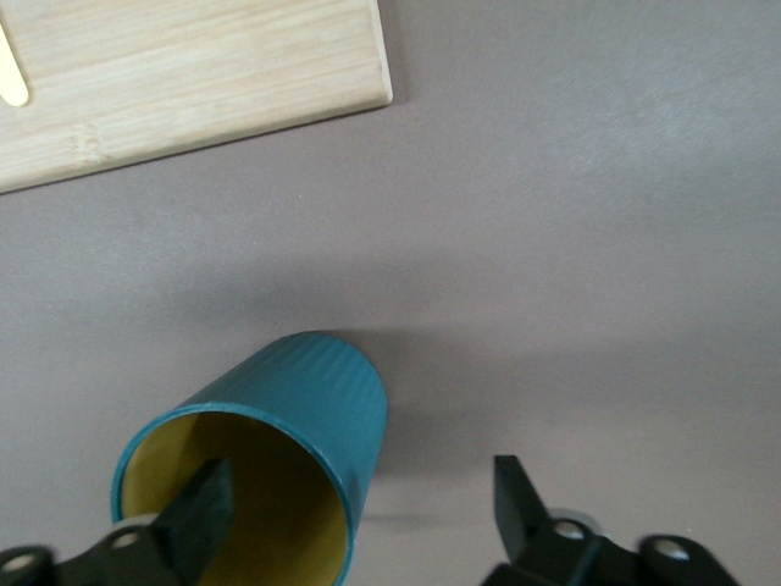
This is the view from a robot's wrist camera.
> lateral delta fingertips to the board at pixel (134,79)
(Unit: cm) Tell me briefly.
Should be 9cm to the left.
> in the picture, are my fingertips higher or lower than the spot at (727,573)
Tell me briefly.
In the picture, the fingertips appear higher than the spot at (727,573).
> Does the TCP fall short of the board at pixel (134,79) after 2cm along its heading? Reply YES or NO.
YES
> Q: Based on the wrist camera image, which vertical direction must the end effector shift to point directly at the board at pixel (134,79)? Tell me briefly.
It has to go up to point at the board at pixel (134,79).
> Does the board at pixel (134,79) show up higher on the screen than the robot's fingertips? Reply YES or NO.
YES.
